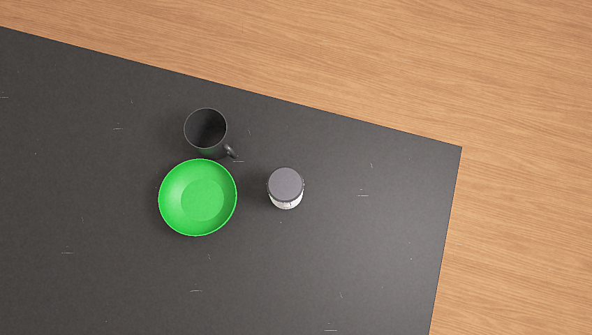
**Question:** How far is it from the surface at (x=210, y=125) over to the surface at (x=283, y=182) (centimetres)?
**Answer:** 24.6

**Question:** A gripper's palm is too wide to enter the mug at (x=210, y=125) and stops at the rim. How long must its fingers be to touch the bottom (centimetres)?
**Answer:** 10.1

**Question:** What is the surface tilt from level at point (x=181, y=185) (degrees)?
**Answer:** 29

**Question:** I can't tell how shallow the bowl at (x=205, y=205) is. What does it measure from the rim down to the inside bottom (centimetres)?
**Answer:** 4.4

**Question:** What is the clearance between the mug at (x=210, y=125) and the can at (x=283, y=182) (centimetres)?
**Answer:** 8.9

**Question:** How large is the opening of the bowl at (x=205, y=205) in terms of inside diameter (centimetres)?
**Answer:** 16.2

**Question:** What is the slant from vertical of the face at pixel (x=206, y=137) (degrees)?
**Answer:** 90

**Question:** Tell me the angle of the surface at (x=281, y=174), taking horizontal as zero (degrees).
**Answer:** 0

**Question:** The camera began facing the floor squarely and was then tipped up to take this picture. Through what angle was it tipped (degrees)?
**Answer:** 13

